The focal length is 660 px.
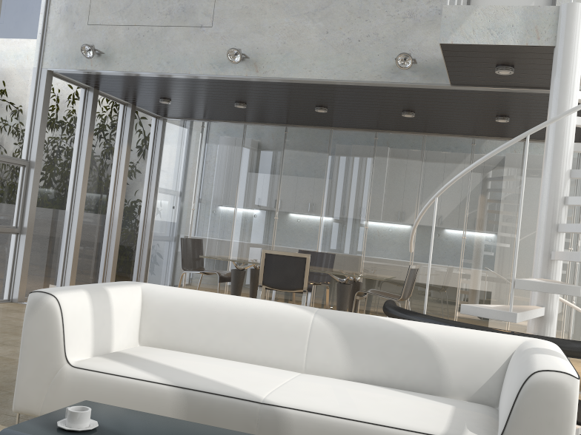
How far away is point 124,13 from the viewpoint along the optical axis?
7.32 meters

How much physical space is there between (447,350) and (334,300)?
588 centimetres

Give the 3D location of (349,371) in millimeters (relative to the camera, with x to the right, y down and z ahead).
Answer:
(313, 817, 3492)

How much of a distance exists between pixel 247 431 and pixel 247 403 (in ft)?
0.39

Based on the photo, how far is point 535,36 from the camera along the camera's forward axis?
4799 millimetres

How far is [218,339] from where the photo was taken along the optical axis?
3.73 meters

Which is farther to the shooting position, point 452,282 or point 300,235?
point 300,235

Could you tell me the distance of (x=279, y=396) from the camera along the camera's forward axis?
9.81 ft

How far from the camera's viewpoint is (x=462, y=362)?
3335 millimetres

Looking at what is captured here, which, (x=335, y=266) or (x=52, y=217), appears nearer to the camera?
(x=52, y=217)

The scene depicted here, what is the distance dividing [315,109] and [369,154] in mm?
1355

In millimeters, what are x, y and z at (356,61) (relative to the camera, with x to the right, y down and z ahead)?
(658, -1554, 6487)

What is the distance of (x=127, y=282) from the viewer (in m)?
4.00

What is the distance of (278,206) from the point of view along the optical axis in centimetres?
954

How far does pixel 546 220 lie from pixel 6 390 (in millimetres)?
3732

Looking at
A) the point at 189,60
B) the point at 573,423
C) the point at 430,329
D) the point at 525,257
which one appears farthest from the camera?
the point at 525,257

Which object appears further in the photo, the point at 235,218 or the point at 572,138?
the point at 235,218

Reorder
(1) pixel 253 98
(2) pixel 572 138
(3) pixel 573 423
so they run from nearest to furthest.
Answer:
(3) pixel 573 423
(2) pixel 572 138
(1) pixel 253 98

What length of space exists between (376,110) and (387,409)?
535 cm

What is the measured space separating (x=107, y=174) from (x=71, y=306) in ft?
19.9

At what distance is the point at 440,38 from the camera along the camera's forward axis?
197 inches

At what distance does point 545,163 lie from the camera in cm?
472

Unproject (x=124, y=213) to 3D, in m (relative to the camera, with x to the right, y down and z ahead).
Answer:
(-2.42, -0.06, 9.63)
